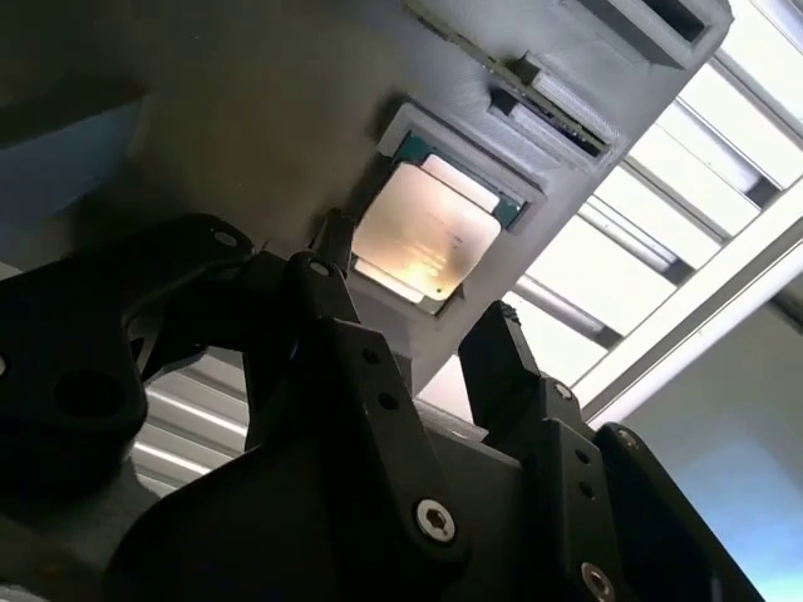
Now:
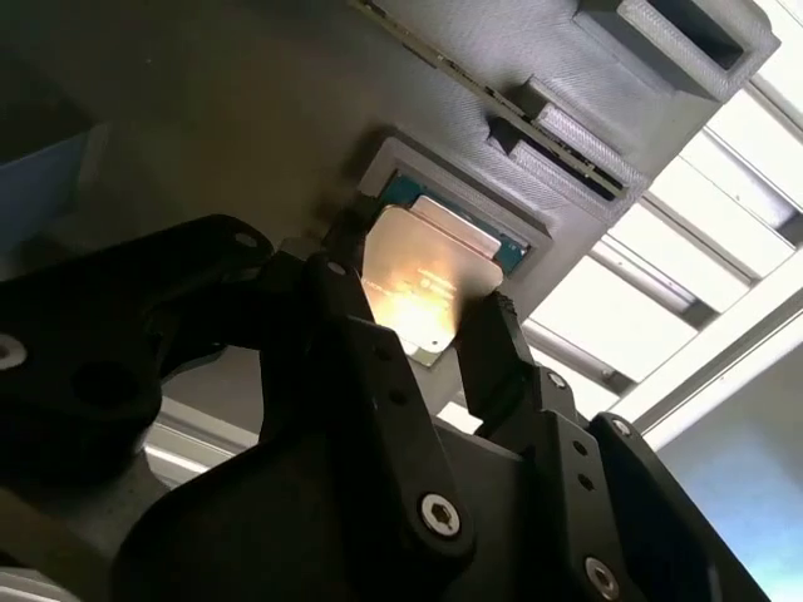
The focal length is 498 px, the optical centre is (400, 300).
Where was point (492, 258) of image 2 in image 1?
[491, 213]
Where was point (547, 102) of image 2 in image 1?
[540, 70]
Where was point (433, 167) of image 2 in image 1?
[442, 130]
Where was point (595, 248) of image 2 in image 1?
[583, 210]
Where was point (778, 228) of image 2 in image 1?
[746, 192]
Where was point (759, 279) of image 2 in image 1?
[730, 237]
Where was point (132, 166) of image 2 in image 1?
[177, 130]
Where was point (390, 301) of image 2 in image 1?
[404, 250]
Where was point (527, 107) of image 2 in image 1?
[524, 75]
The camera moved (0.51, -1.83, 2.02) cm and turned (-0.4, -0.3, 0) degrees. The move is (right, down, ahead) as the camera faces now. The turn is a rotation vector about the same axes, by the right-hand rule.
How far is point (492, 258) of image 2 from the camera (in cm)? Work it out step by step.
Same point in image 1: (491, 213)
Lens distortion: small
With the camera's turn undone = (491, 213) rotated by (0.4, 0.3, 0) degrees = (494, 209)
Shift in y = 209 − 258 = -49 px
Pixels from centre = 209 − 300 = -91 px
Depth = (focal length × move down − pixels from centre × move ahead) / shift = (498 × (-1.83) − (-91) × 2.02) / (-49) = (-911.34 − (-183.82)) / (-49) = -727.52 / (-49) = 14.8 cm
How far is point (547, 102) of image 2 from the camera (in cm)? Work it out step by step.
Same point in image 1: (540, 70)
Lens distortion: small
With the camera's turn undone = (540, 70) rotated by (0.4, 0.3, 0) degrees = (543, 65)
Shift in y = 65 − 102 = -37 px
Pixels from centre = 65 − 300 = -235 px
Depth = (focal length × move down − pixels from centre × move ahead) / shift = (498 × (-1.83) − (-235) × 2.02) / (-37) = (-911.34 − (-474.7)) / (-37) = -436.64 / (-37) = 11.8 cm
